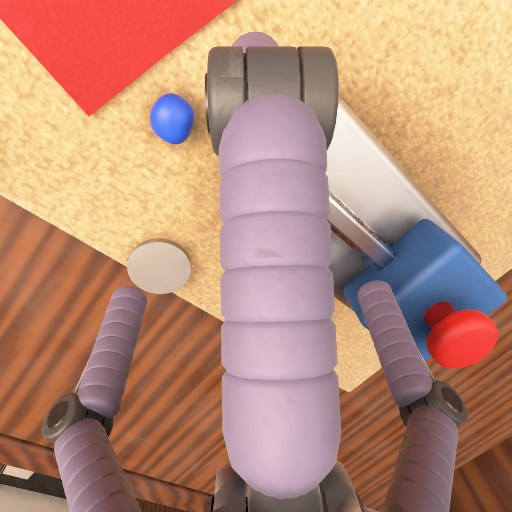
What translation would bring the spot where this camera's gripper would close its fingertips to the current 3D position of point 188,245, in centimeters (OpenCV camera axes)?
(-4.1, 0.0, 9.2)

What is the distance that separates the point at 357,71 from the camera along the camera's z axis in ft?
0.608

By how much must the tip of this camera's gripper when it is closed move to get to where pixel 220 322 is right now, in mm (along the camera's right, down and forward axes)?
(-26, 58, 146)

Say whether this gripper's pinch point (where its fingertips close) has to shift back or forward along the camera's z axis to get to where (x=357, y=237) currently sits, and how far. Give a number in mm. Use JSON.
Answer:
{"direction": "forward", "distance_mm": 30}

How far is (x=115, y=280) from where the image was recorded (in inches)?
9.63

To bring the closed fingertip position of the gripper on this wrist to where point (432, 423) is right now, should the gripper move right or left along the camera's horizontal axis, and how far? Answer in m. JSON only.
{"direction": "right", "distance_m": 0.052}

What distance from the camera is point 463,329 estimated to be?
142 millimetres

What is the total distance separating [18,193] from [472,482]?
2.439ft

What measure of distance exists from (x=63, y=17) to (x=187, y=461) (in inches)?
14.75

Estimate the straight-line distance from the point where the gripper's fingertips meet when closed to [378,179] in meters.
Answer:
0.071

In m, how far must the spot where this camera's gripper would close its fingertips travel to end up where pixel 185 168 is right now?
0.088

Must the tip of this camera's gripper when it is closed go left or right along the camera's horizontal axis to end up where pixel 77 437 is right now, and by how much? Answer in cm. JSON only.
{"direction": "left", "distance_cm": 4.9}

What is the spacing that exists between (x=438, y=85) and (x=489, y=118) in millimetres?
41

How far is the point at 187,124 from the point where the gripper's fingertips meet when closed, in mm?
74

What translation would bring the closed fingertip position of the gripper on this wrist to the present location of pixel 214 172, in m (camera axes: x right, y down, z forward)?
(-0.022, -0.040, 0.071)

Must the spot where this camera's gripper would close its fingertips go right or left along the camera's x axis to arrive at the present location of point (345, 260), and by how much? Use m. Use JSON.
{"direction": "right", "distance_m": 0.046}

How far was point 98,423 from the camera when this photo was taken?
0.109 m

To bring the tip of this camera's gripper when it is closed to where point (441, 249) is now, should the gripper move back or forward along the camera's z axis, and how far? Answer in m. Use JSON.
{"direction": "forward", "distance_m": 0.022}

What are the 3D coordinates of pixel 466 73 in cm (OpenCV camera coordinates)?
(11.3, -9.8, 19.4)

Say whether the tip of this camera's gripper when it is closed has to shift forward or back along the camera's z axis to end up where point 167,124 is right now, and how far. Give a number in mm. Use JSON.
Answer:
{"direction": "forward", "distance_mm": 35}
